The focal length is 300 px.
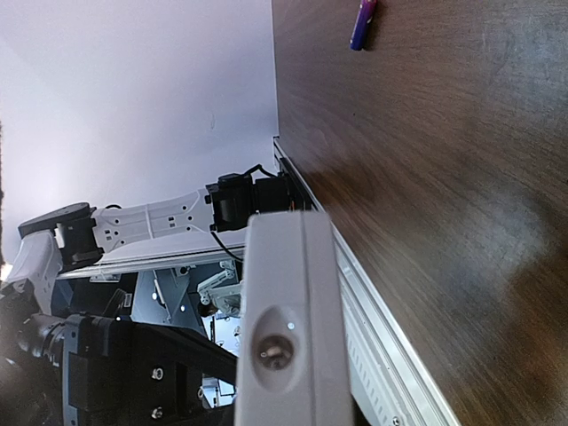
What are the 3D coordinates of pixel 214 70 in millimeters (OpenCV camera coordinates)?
(-156, -297, 577)

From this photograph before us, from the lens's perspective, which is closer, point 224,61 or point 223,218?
point 223,218

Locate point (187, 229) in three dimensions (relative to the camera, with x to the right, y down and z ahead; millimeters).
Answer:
(-156, 28, 449)

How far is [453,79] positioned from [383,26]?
0.075 m

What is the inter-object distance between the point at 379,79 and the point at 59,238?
45.9cm

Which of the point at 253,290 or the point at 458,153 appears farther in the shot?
the point at 458,153

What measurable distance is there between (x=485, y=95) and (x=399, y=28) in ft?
0.254

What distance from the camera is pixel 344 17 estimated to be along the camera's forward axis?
0.703 feet

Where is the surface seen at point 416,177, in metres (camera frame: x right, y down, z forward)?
(0.076, -0.020, 0.167)

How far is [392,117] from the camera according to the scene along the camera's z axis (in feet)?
0.596

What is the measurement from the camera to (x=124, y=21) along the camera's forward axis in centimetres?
48.8

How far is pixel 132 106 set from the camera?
1.901 feet

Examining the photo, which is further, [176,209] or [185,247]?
[185,247]

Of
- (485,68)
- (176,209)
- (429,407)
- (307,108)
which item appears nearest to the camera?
(485,68)

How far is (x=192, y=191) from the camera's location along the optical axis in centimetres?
69.6

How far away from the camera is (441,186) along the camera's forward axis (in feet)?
0.473

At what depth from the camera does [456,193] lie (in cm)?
13.3

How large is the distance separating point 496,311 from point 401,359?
11.9 centimetres

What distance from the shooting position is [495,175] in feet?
0.344

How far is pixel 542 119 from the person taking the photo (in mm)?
76

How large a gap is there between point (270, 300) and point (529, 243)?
3.97 inches

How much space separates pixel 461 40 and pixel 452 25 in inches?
0.40

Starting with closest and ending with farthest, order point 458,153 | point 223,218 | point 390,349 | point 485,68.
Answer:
point 485,68, point 458,153, point 390,349, point 223,218
